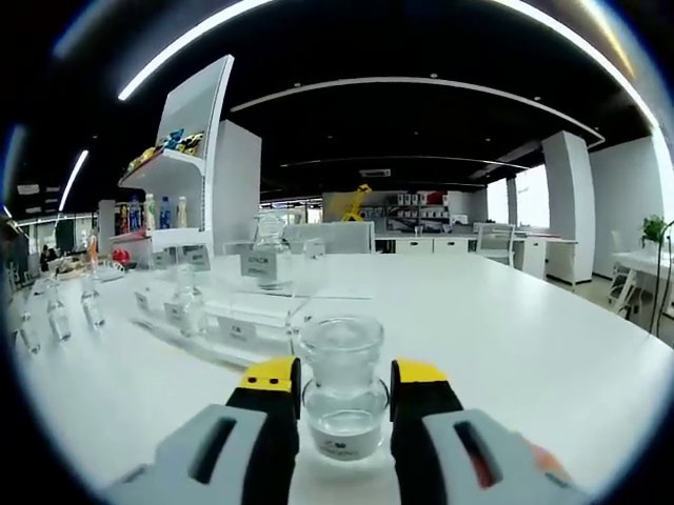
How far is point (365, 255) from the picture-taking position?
3.290 ft

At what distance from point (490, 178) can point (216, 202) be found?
233.68 inches

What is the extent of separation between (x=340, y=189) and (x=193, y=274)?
17.713ft

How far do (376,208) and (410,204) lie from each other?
858 millimetres

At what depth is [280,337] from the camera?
0.627 feet

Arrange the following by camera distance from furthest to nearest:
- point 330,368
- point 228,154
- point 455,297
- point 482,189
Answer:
point 482,189 > point 228,154 > point 455,297 > point 330,368

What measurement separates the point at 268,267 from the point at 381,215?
17.691 feet

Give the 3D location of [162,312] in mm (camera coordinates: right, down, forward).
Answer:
(-257, 83, 223)

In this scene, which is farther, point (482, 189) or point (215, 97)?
point (482, 189)

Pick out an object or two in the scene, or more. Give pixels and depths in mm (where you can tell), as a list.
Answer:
- reagent bottle [344,391]: 89 mm
- white table [548,337]

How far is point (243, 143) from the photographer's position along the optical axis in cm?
297.1

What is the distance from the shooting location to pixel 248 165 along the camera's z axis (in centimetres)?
313.6

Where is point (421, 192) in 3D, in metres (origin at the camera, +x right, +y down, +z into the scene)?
(1.863, -1.535, 5.154)

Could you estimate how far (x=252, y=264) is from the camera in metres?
0.239

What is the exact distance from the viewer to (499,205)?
4558 millimetres

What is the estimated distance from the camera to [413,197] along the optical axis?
5.250 metres

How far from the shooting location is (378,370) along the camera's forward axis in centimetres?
19.1

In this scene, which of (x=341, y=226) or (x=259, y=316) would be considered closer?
(x=259, y=316)
